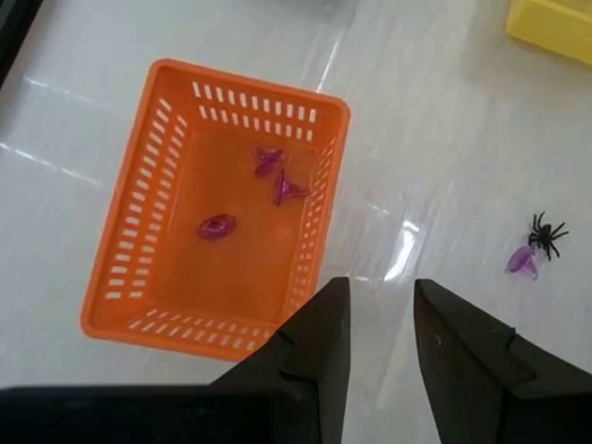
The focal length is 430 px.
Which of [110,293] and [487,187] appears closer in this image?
[110,293]

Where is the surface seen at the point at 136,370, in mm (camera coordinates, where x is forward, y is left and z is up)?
(281, 99, -94)

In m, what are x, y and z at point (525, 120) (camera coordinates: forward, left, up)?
(0.300, -0.171, 0.076)

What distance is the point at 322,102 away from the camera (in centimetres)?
24.2

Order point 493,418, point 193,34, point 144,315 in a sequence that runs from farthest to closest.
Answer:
point 193,34 > point 144,315 > point 493,418

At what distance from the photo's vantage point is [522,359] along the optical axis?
0.203 ft

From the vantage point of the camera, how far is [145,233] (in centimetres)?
26.7

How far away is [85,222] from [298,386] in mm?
273

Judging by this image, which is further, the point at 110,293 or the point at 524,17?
the point at 524,17

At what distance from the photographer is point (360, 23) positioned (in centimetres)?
31.1

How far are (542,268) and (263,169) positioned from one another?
20.9cm

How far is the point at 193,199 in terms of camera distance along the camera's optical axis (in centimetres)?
29.1

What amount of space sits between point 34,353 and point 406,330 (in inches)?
9.30

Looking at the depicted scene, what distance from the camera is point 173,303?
0.281 meters

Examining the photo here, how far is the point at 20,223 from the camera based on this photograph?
0.293 meters

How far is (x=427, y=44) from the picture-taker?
309 mm

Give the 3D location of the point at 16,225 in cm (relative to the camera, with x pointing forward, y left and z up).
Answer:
(29.3, 17.7, -0.3)

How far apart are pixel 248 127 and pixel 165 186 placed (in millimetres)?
66

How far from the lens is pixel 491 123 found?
0.300 metres

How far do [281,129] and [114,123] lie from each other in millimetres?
114

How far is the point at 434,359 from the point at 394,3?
30.1 cm

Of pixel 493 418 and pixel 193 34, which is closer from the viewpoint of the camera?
pixel 493 418

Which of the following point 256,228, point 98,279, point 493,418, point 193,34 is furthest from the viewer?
point 193,34
